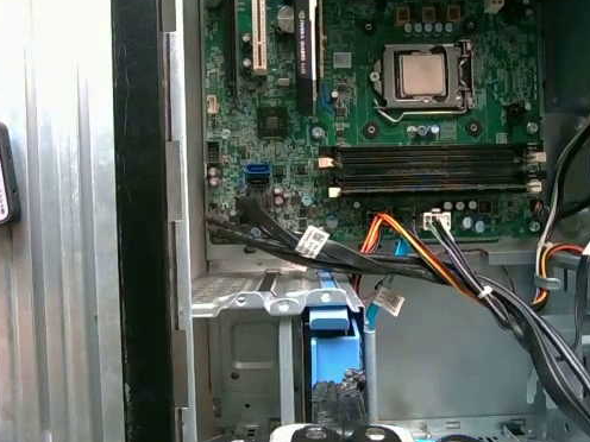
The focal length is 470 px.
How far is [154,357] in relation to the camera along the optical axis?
18.4 centimetres

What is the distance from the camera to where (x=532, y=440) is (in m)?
0.341

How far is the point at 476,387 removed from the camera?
0.360 m

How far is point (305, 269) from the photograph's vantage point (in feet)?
1.037

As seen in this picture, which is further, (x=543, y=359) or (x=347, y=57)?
(x=347, y=57)

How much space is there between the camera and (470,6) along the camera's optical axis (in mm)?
335

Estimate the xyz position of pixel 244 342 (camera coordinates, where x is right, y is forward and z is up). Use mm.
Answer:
(-38, 356, -92)

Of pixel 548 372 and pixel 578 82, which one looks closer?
pixel 548 372

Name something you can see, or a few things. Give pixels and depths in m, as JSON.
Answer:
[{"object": "cage", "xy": [238, 296], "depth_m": 0.202}]

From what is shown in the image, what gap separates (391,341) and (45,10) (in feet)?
1.197

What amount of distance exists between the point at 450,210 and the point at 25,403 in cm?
35.1

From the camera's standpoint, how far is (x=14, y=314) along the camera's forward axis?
36.0cm

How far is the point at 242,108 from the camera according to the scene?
339mm

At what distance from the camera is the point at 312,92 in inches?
10.70

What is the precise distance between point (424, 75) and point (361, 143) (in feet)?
0.216

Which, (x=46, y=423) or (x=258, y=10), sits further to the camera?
(x=46, y=423)

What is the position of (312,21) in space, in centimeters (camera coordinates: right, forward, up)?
(1.0, 26.8, 11.4)

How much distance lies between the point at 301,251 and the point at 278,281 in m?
0.022
